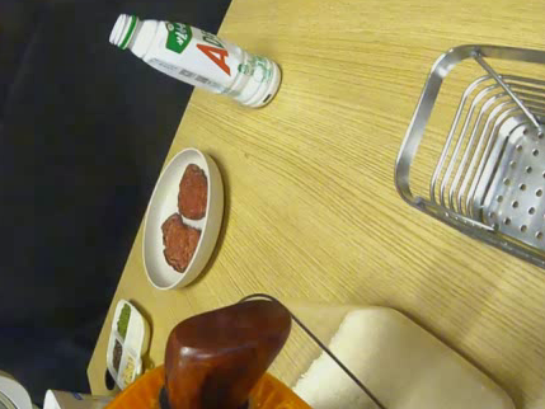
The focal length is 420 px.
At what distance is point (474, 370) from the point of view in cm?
18.8

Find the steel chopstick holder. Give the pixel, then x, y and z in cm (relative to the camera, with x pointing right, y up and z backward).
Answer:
(535,163), at (15.1, 2.3, -19.3)

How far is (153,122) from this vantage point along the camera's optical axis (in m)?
0.710

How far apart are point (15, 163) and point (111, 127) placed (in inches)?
7.50

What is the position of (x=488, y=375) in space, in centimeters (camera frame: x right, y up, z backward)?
(12.8, -11.0, -18.9)

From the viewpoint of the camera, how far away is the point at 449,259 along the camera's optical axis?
0.780ft

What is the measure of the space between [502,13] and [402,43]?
0.320 feet

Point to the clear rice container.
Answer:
(413, 391)

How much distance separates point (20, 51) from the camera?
52.3 cm

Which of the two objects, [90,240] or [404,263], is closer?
[404,263]

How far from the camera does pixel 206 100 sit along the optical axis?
0.608 meters

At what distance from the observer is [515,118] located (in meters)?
0.207

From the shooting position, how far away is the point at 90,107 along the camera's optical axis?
0.635 meters

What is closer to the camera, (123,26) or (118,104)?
(123,26)

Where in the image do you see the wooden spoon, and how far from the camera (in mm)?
(222,360), 93 mm

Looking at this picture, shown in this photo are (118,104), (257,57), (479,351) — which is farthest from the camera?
(118,104)

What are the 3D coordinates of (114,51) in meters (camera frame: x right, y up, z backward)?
(-0.259, 0.296, -0.607)

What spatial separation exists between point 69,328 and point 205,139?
0.653 m

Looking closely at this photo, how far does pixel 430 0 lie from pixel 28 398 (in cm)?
66.5

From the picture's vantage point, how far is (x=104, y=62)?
60.8 centimetres
